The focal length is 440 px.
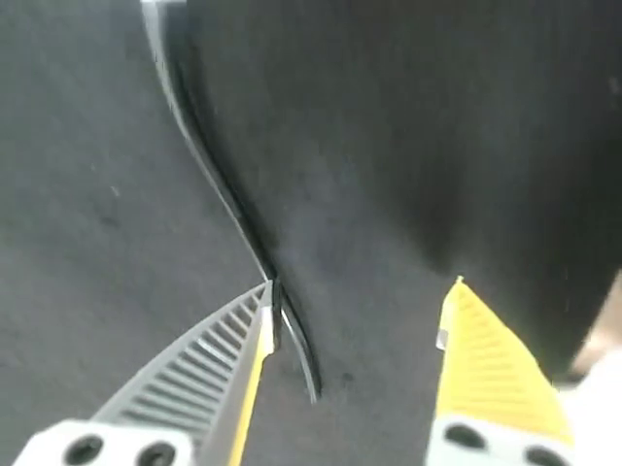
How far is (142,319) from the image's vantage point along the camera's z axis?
17.8 centimetres

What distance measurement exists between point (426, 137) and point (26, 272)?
161mm

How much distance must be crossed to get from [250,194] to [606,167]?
0.363 ft

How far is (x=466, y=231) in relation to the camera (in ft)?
0.475

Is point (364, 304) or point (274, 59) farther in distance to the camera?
point (364, 304)

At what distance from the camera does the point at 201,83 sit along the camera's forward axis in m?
0.133

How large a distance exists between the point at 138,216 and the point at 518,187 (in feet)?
0.421

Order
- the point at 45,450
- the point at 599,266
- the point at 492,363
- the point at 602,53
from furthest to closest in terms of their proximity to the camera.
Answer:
the point at 599,266, the point at 602,53, the point at 492,363, the point at 45,450

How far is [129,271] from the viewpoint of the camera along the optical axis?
0.170 metres

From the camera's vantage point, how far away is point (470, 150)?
0.439 feet

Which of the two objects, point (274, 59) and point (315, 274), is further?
point (315, 274)

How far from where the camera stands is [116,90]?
139mm

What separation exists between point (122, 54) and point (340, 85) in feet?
0.220

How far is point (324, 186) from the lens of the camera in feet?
0.470

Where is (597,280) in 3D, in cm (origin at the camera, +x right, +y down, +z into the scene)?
(9.5, 1.6, 14.7)

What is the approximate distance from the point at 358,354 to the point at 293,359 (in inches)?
1.03

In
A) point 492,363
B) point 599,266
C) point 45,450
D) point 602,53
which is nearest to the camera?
point 45,450

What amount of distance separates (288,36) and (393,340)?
0.112 m

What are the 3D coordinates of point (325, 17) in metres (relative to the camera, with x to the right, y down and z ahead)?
(0.004, -0.059, 0.122)

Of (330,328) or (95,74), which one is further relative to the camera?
(330,328)

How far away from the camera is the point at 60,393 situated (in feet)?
0.646

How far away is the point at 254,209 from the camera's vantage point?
15.0 centimetres

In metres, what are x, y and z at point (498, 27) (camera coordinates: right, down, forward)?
(0.051, -0.055, 0.120)
